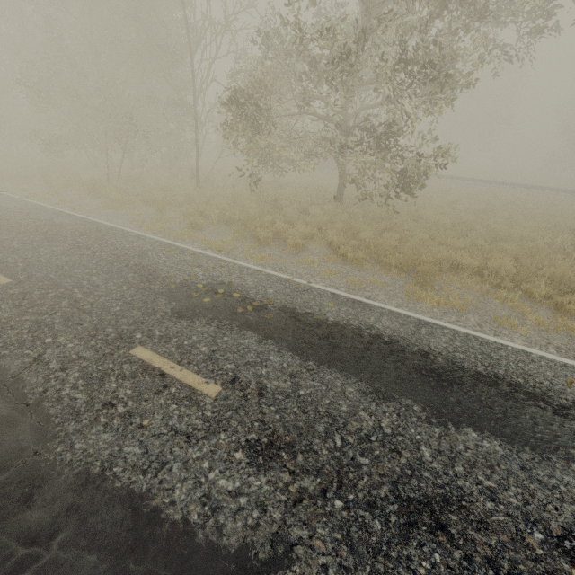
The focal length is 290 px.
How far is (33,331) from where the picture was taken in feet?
14.0

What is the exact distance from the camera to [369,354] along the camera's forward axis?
4.44m

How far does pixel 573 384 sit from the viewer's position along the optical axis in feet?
14.0

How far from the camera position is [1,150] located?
2156 centimetres

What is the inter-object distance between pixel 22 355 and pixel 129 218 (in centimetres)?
772

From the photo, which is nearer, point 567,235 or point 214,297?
point 214,297

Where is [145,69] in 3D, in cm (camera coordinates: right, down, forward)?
(-744, -1146, 1512)

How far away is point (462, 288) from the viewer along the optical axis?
24.2 ft

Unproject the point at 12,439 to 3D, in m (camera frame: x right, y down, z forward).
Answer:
(-2.74, 1.52, 2.86)

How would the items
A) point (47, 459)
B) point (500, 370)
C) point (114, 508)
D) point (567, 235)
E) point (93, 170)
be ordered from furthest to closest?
point (93, 170)
point (567, 235)
point (500, 370)
point (47, 459)
point (114, 508)

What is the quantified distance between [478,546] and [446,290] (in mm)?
5751

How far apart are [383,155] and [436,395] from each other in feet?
28.1

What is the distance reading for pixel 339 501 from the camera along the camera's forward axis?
8.47 ft

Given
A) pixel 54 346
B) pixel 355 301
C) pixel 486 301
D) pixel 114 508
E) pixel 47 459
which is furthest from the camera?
pixel 486 301

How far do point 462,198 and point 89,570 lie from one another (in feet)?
74.8

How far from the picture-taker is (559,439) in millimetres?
3344

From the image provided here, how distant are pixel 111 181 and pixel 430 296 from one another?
15.3 metres

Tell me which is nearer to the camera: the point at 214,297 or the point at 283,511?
the point at 283,511

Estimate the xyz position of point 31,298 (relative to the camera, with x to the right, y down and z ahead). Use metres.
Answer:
(-4.45, 0.20, 5.00)

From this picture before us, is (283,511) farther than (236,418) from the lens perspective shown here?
No

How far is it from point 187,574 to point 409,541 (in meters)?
1.75

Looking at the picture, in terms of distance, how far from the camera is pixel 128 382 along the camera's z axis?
3.58 m
